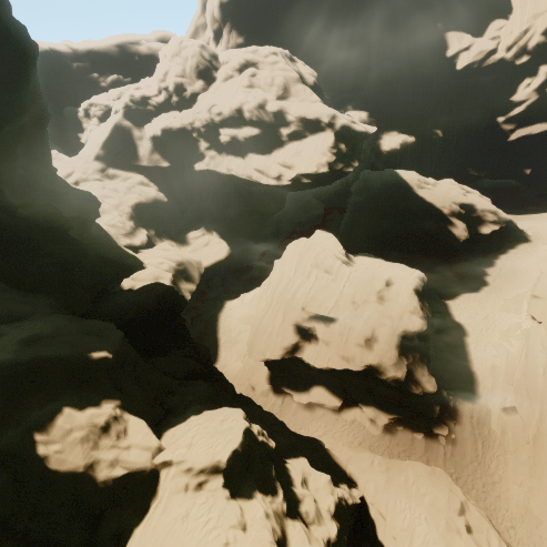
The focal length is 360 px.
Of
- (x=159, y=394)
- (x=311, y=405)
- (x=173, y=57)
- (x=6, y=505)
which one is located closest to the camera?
(x=6, y=505)

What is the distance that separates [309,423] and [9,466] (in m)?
19.5

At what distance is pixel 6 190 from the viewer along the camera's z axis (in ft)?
80.3

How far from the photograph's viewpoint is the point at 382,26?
250 ft

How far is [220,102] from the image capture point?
48075 mm

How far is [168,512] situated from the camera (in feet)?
41.3

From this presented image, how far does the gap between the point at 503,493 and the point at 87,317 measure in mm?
30121

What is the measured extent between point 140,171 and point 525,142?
213 ft

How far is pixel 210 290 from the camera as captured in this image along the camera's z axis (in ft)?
145

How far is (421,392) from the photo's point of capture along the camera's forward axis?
86.6ft

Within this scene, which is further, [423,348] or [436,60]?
[436,60]

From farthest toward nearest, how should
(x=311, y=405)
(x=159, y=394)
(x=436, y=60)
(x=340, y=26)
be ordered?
(x=340, y=26) → (x=436, y=60) → (x=311, y=405) → (x=159, y=394)

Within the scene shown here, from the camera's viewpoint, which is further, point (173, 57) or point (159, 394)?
point (173, 57)

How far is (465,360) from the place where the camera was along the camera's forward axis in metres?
30.9

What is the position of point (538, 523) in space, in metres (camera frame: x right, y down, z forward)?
(16.06, 15.17, 20.44)

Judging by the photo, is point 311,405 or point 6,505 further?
point 311,405

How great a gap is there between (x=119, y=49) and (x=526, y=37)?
2986 inches

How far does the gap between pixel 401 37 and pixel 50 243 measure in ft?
254

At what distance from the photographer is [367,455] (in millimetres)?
22100

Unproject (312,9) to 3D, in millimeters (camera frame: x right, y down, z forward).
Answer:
(8147, -55558, 80548)

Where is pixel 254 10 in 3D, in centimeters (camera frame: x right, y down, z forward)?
(-427, -5758, 8369)

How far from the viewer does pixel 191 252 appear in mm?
45515

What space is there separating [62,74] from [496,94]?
78.7 meters
